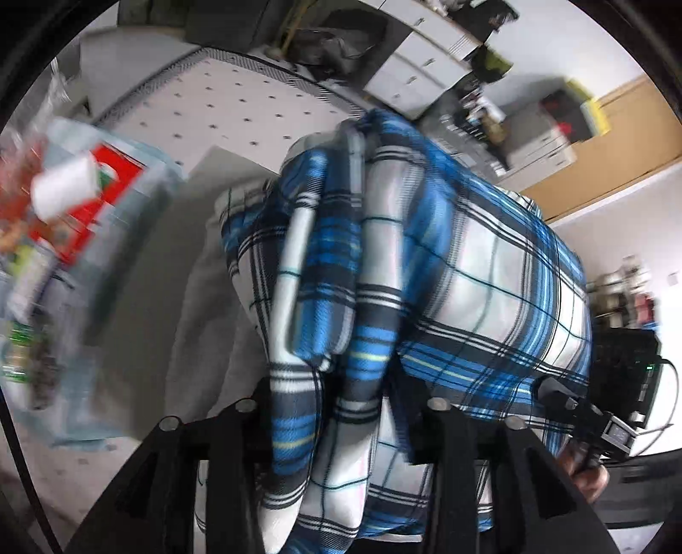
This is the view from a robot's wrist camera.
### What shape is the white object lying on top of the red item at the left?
Roughly cylindrical

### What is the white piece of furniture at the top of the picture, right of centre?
A set of drawers

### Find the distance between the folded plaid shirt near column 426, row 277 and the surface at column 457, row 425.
roughly 59 mm

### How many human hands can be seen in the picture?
One hand is partly visible.

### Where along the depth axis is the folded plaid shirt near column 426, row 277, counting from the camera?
roughly 102 mm

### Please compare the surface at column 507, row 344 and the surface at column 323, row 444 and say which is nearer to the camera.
the surface at column 323, row 444

